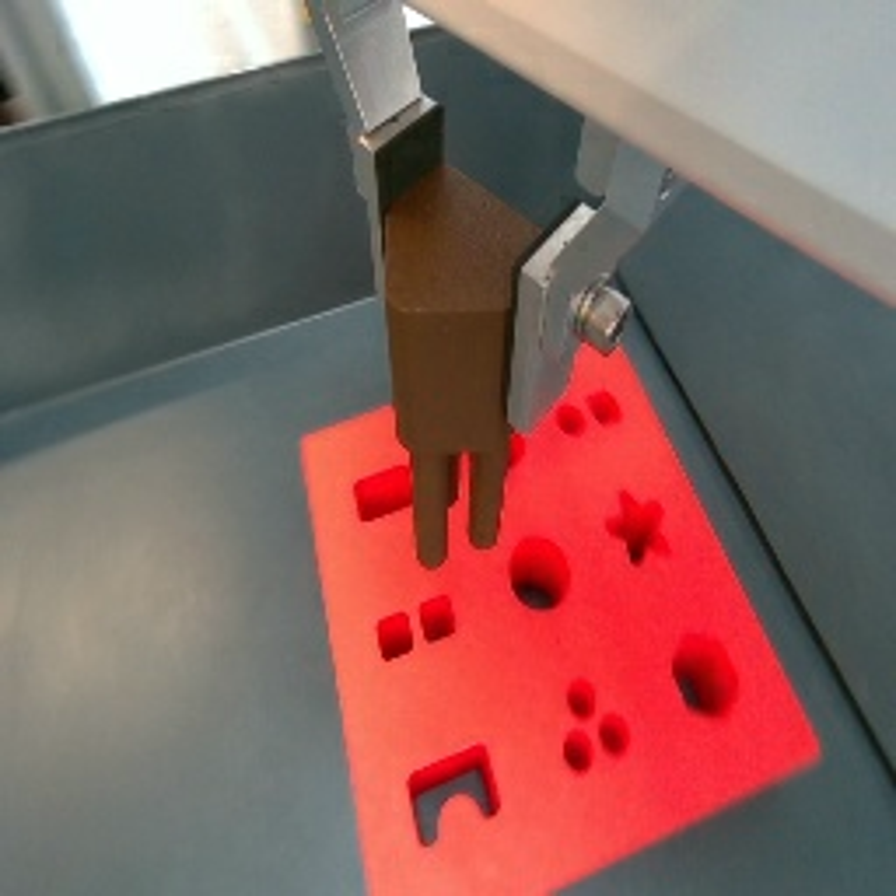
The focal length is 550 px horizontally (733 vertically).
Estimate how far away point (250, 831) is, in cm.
30.8
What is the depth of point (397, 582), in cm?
31.7
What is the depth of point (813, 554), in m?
0.347
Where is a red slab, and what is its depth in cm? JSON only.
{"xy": [642, 694], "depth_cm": 28.7}
